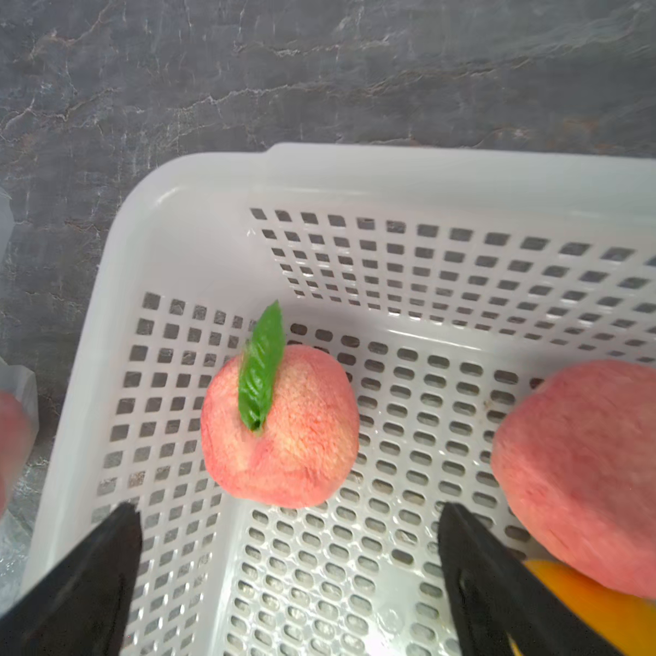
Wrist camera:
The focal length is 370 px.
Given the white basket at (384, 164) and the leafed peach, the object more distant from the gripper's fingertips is the white basket.
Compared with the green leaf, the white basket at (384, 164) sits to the right in the photo.
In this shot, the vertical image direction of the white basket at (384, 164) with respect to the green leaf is up.
